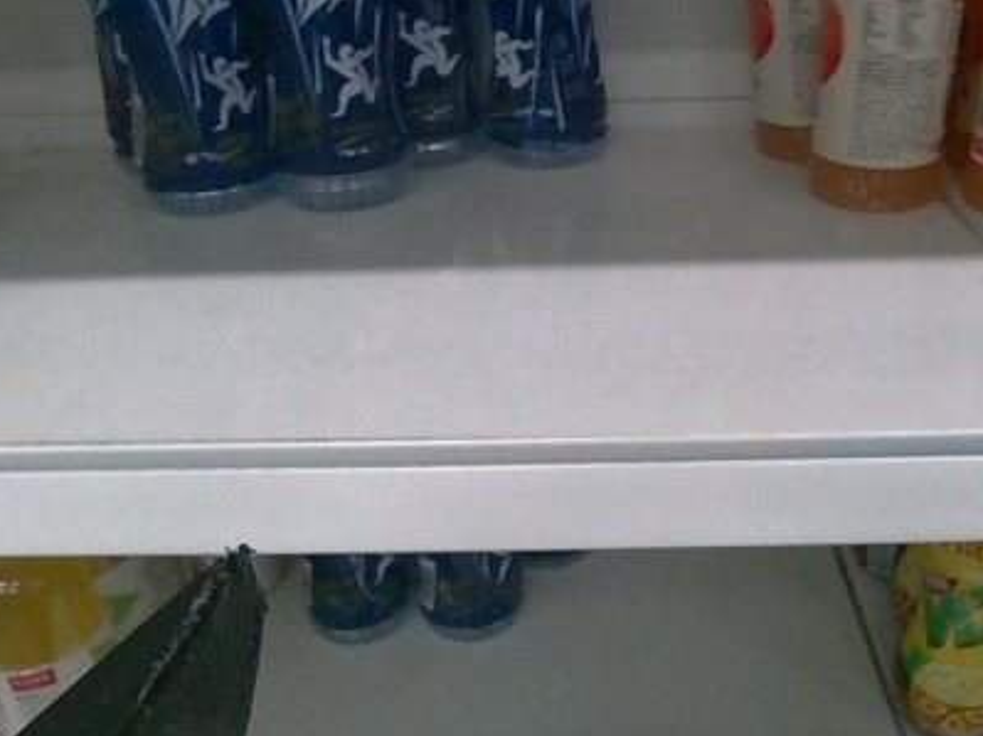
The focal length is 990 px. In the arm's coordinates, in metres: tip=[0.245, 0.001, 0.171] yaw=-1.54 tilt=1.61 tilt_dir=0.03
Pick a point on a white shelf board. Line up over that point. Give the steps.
White shelf board: at (641, 348)
Going straight down, the gripper lands: below the image
Gap right in the image ~ 0.019 m
Gap up in the image ~ 0.250 m
Image right, in the arm's axes = (cos(yaw), sin(yaw)) = (cos(-1.54), sin(-1.54)) = (0.031, -1.000)
Image up, in the arm's axes = (-sin(yaw), cos(yaw)) = (1.000, 0.031)
Move = gap right * image right + gap up * image up = 0.019 * (0.031, -1.000) + 0.250 * (1.000, 0.031) = (0.251, -0.011) m
Target = tip + move = (0.245, 0.001) + (0.251, -0.011) = (0.496, -0.010) m
Length of the move = sqrt(0.251**2 + (-0.011)**2) = 0.251 m
Lined up before moving (within 0.02 m)? 0.251 >= 0.02, so no
